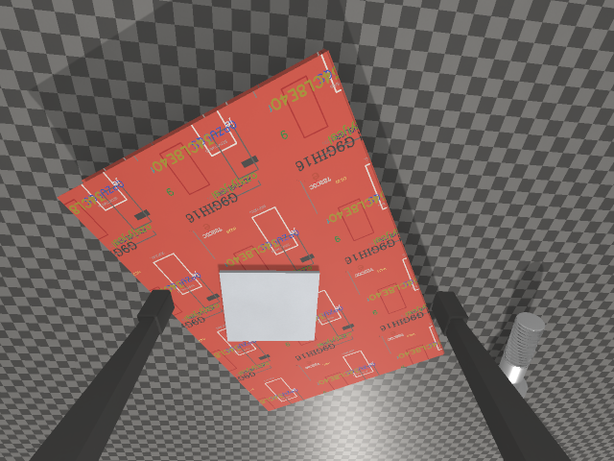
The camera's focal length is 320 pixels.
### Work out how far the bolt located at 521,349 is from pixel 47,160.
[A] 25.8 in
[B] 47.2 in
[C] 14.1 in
[C]

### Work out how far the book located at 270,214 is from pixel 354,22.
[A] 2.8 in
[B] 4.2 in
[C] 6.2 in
[B]

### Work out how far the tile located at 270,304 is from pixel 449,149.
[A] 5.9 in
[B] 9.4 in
[A]

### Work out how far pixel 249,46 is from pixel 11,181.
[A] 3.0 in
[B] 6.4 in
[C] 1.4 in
[B]

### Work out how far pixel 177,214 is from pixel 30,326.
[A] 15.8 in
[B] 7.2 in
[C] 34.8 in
[B]

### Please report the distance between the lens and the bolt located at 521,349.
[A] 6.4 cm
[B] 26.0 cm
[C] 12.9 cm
[B]

